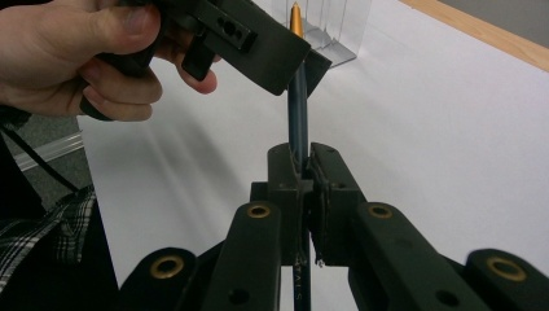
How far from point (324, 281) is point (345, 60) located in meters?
0.27

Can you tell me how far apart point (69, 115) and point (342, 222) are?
212 mm

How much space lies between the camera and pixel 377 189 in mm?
245

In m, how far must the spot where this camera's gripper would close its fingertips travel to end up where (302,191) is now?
0.03

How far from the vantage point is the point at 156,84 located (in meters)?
0.18

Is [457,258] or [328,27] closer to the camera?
[457,258]

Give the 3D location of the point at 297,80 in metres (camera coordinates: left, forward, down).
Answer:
(-0.009, 0.105, -0.028)

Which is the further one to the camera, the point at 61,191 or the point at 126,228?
the point at 61,191

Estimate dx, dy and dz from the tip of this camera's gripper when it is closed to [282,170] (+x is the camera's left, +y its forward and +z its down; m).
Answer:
(0.006, -0.025, -0.004)

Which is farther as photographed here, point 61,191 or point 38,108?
point 61,191

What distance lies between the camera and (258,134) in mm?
290

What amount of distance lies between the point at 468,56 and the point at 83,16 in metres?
0.42

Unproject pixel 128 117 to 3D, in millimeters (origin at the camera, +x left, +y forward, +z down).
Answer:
(97, 187, -26)

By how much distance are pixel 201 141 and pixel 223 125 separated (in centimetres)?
3.1

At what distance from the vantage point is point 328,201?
0.08 meters

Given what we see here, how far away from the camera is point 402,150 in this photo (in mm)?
271

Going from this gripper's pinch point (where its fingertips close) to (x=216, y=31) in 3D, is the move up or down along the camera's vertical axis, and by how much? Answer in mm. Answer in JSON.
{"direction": "up", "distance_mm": 67}

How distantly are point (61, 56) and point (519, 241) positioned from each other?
1.091 ft

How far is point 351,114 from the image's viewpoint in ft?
1.00

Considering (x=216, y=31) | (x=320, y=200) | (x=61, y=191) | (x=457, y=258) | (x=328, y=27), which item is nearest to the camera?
(x=320, y=200)

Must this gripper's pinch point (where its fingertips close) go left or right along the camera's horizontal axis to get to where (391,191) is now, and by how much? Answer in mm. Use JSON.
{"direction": "right", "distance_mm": 94}

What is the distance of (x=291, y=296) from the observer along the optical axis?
0.627 feet

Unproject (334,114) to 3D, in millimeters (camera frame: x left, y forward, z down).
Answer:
(-67, 305, -45)

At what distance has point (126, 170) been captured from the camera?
26.5 centimetres

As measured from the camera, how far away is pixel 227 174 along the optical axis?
260 mm

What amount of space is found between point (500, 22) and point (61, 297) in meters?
0.70

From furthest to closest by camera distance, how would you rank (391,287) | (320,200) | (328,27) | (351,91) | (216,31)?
1. (328,27)
2. (351,91)
3. (216,31)
4. (320,200)
5. (391,287)
